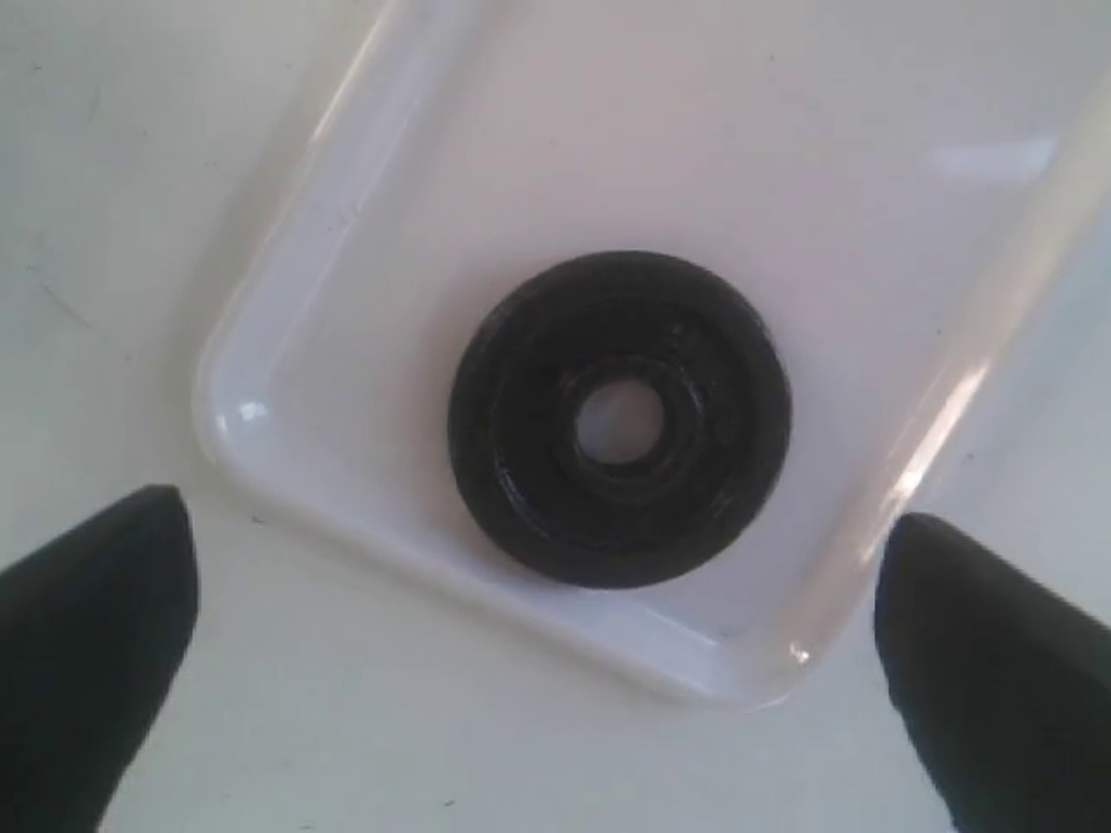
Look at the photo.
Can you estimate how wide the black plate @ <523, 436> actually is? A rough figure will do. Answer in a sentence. Measured across, the black plate @ <523, 436> comes to 9 centimeters.
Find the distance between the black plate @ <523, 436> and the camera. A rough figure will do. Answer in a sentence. Seen from the camera, the black plate @ <523, 436> lies at a depth of 23 centimeters.
